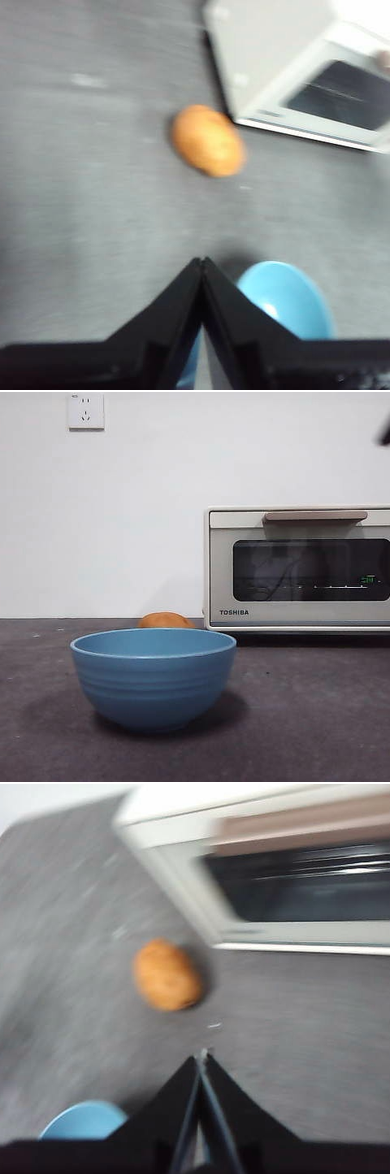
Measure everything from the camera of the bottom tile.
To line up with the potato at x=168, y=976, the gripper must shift left.
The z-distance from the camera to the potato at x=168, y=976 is forty centimetres.
